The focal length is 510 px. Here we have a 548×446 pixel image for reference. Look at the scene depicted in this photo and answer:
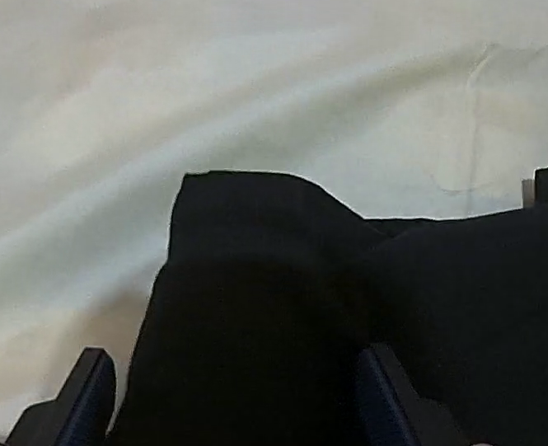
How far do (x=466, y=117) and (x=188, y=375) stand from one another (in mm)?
166

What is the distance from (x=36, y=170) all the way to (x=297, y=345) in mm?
126

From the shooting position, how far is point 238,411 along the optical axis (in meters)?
0.11

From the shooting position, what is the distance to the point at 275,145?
197 millimetres

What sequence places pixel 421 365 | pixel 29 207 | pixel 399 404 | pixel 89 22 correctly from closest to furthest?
pixel 399 404
pixel 421 365
pixel 29 207
pixel 89 22

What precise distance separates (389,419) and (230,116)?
14.3cm

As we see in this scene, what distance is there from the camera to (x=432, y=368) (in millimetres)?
129

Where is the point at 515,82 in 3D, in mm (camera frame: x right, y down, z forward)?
(124, -71, 231)

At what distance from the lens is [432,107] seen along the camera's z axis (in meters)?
0.21

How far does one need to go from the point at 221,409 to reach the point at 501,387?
7.6cm

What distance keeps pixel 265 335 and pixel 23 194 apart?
0.11m

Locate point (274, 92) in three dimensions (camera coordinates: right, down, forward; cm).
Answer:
(0.0, -5.5, 21.2)

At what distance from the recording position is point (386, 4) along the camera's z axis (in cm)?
26.3

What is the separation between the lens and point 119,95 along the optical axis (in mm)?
210

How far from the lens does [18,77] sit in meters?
0.21

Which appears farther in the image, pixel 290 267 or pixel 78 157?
pixel 78 157

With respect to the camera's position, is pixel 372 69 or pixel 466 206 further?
pixel 372 69

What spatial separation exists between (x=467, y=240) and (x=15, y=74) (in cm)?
20.9

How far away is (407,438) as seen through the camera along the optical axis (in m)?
0.08

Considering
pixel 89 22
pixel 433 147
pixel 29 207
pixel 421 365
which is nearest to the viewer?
pixel 421 365

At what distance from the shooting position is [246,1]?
0.26 m

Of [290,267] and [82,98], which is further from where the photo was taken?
[82,98]

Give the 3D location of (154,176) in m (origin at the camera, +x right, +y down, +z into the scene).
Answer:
(-0.044, -0.018, 0.186)
